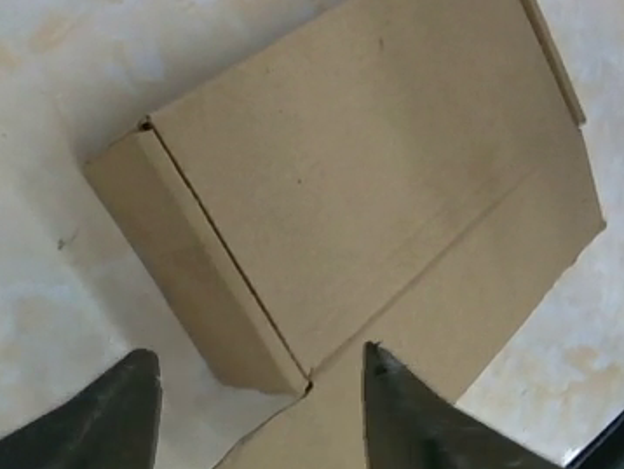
Calculate the distance from the surface at x=67, y=461 to the surface at x=440, y=244. (Unit: cm) Don't use digits.
eighteen centimetres
Calculate the distance from the surface at x=300, y=6 to the surface at x=142, y=100. (Unit: cm) Don't use digits.
nine centimetres
Calculate the distance from the surface at x=366, y=218 to the surface at x=243, y=234. (Unit: cm) Don't use digits.
five centimetres
Need depth of the surface at x=366, y=218 from the camera. (Unit: cm) Don't use digits.
twenty-two centimetres
depth of the surface at x=142, y=100
(Unit: cm) Don't use digits.
twenty-four centimetres
I'm trying to tell which is farther from the camera, the surface at x=243, y=234 or the surface at x=534, y=384.
the surface at x=534, y=384
